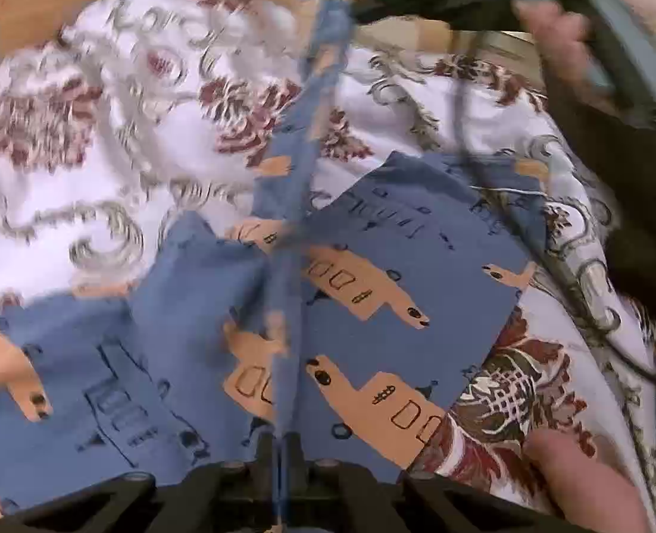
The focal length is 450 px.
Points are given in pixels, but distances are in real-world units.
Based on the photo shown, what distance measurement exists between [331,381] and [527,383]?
0.381 feet

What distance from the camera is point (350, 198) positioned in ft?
1.10

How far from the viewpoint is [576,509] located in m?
0.16

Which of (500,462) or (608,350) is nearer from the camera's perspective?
(500,462)

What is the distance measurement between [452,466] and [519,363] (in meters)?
0.08

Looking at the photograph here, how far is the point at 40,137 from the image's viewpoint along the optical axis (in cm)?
35.6

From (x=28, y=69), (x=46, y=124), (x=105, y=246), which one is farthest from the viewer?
(x=28, y=69)

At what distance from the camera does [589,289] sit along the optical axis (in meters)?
0.28

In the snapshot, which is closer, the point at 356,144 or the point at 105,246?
the point at 105,246

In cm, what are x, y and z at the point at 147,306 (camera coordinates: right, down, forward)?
(-9.4, 1.9, 21.8)

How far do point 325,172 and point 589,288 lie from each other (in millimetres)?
229

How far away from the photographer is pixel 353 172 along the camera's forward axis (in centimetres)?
37.9

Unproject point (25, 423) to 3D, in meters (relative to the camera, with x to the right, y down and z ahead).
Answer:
(-0.141, 0.070, 0.162)

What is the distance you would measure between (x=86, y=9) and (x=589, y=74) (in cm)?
70.2

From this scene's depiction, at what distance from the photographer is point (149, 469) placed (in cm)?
15.6

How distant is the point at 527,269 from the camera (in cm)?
31.1

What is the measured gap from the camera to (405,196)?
1.132ft
